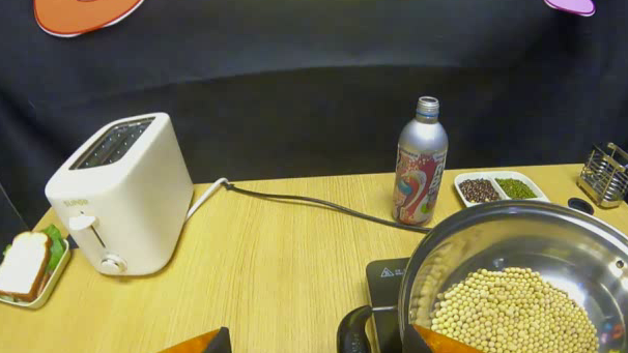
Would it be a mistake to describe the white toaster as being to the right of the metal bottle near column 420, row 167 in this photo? yes
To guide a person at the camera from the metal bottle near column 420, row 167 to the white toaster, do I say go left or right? left
